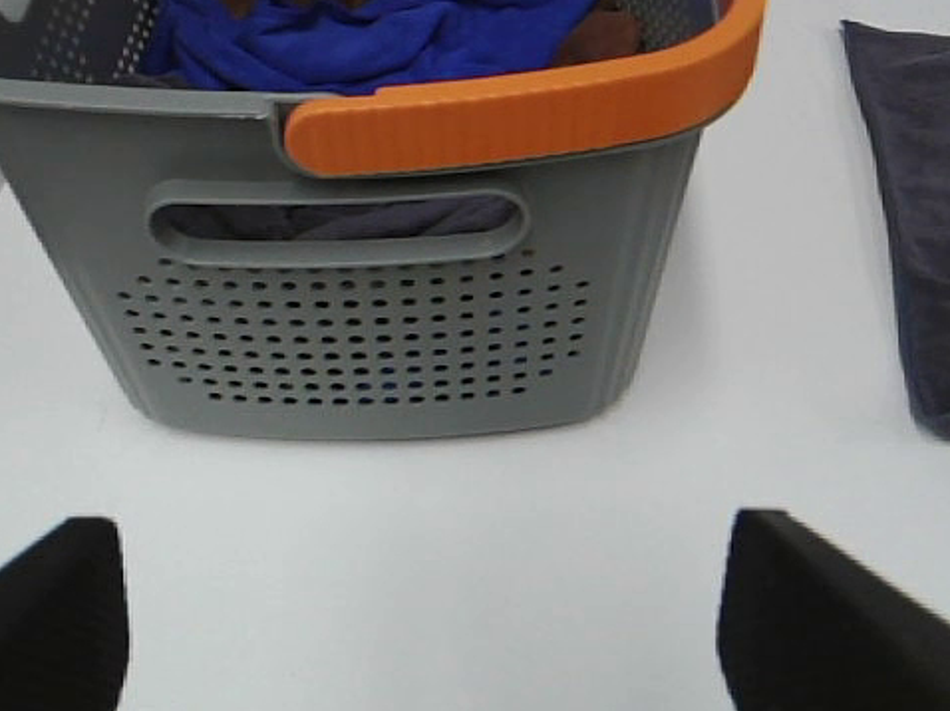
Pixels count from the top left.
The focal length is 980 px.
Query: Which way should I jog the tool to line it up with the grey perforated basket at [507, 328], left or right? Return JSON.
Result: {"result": "right"}
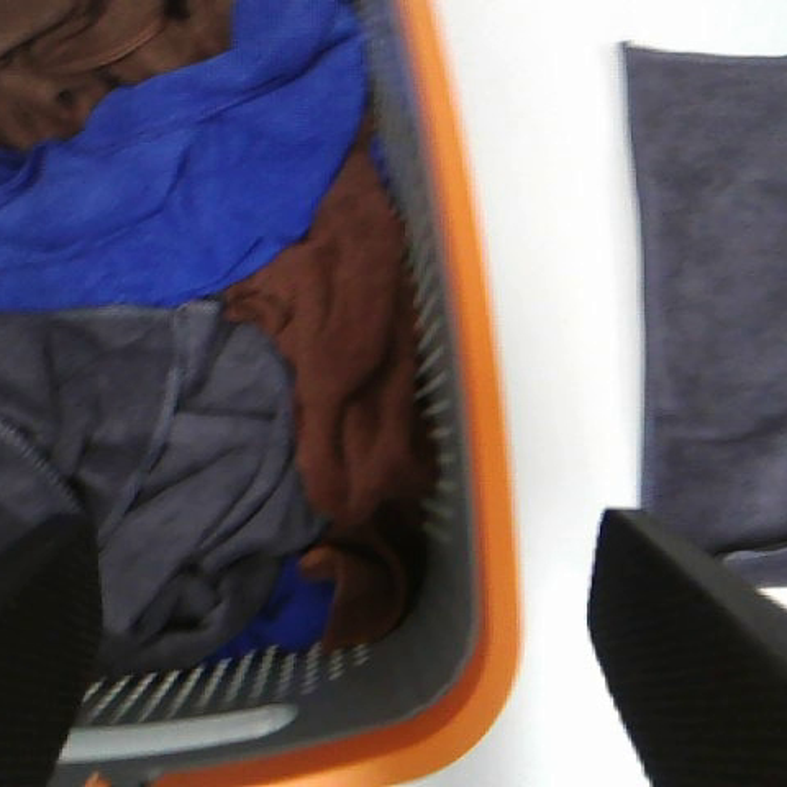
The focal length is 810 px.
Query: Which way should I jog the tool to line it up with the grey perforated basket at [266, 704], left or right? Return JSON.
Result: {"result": "left"}
